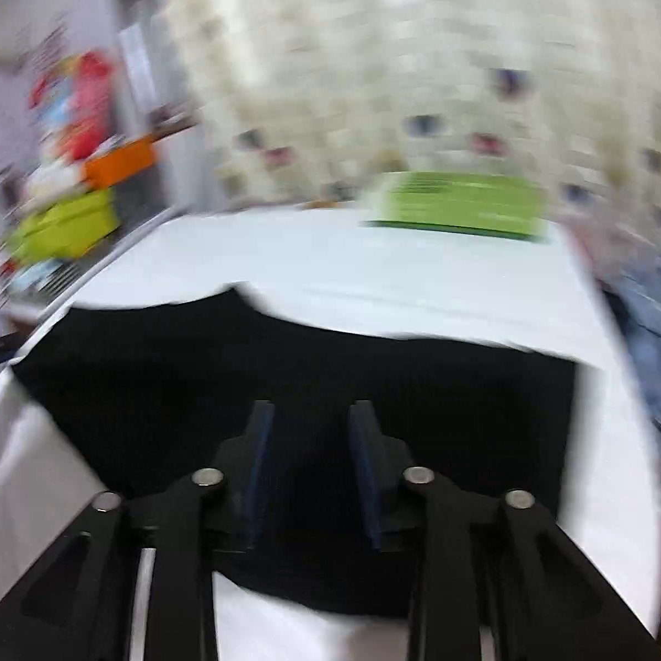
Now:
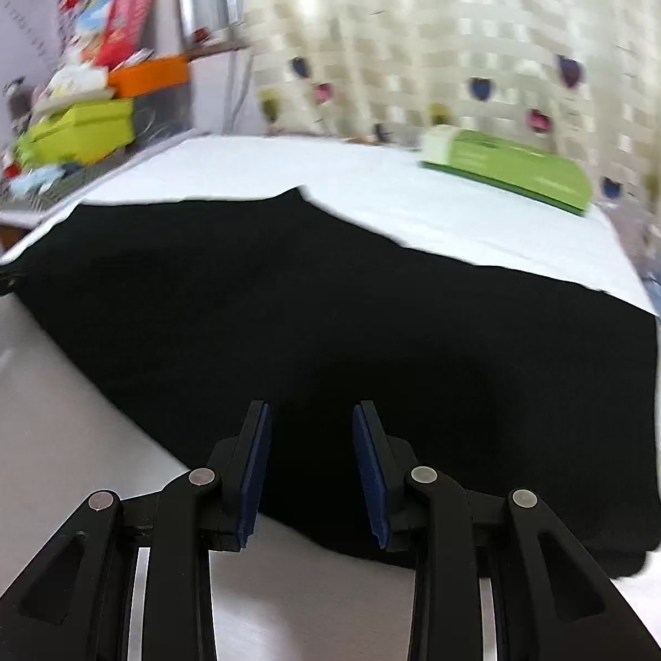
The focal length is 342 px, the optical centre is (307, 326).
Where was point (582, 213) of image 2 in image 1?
[536, 238]
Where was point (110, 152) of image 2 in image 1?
[96, 242]
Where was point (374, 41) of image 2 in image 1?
[314, 101]
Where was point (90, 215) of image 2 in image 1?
[82, 317]
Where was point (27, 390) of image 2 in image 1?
[49, 481]
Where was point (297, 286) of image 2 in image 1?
[240, 387]
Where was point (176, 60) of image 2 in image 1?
[142, 143]
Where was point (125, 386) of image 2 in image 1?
[119, 478]
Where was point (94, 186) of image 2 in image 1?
[84, 283]
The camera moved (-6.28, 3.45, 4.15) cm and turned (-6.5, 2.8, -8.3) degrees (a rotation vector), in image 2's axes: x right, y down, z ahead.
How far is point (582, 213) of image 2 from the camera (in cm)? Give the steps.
Match in image 1: (536, 238)
Lens distortion: too large to triangulate
Depth: about 31.3 cm
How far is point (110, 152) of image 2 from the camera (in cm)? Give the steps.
Match in image 1: (96, 242)
Lens distortion: too large to triangulate
Depth: about 55.8 cm
